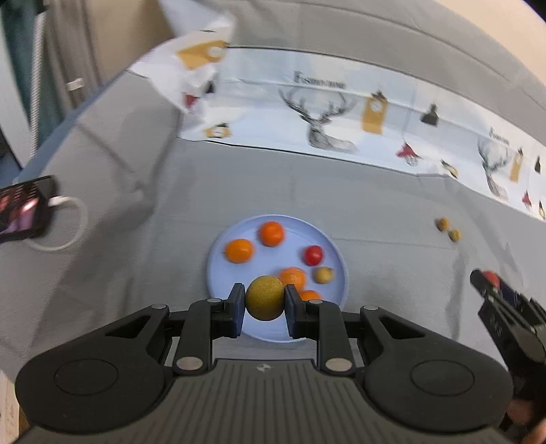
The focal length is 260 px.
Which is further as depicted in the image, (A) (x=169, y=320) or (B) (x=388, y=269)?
(B) (x=388, y=269)

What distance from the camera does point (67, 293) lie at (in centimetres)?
19.9

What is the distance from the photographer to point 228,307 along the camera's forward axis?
104 millimetres

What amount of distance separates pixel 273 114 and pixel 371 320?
586 mm

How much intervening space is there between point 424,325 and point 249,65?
2.093 ft

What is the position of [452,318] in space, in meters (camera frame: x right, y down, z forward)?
(0.327, 0.158, 0.336)

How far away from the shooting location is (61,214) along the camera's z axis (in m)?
0.208

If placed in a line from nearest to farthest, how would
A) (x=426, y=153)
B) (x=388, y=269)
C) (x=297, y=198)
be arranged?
(x=388, y=269) → (x=297, y=198) → (x=426, y=153)

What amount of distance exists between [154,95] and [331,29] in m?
0.408

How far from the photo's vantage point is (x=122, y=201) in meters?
0.295

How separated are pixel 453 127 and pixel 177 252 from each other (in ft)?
2.458

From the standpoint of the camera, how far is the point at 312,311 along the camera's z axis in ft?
0.331

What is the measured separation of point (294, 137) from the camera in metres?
0.554

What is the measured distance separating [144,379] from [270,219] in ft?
1.160

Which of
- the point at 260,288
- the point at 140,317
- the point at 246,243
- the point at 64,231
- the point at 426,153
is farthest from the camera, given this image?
the point at 426,153

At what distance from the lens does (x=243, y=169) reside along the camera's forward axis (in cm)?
48.1

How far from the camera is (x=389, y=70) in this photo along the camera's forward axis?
0.472 metres

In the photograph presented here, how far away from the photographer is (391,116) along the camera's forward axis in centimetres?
55.8

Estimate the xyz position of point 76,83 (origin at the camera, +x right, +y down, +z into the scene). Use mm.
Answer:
(-539, -411, 479)

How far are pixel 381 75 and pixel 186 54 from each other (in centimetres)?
44.9

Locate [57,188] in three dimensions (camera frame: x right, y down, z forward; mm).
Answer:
(-238, -45, 214)

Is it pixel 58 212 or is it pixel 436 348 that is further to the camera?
pixel 58 212

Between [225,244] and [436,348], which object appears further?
[225,244]
